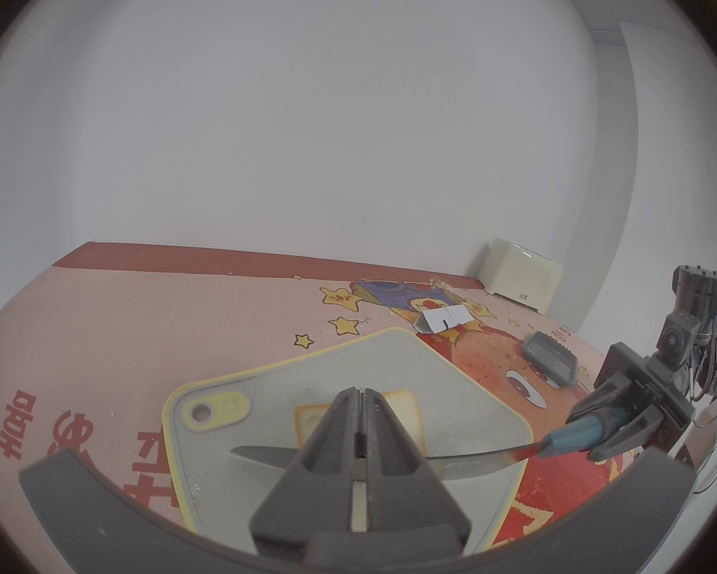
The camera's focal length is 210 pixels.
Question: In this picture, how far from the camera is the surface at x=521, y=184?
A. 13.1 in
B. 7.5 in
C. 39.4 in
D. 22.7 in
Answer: D

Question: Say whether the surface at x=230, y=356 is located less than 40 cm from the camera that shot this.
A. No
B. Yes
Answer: B

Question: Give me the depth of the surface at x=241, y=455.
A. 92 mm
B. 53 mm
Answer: A

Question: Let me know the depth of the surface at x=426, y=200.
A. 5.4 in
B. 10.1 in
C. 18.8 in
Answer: C

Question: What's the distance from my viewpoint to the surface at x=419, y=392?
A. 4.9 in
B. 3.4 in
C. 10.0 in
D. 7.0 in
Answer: D

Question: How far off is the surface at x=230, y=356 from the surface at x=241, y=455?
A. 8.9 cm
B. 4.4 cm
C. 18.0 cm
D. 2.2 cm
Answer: A

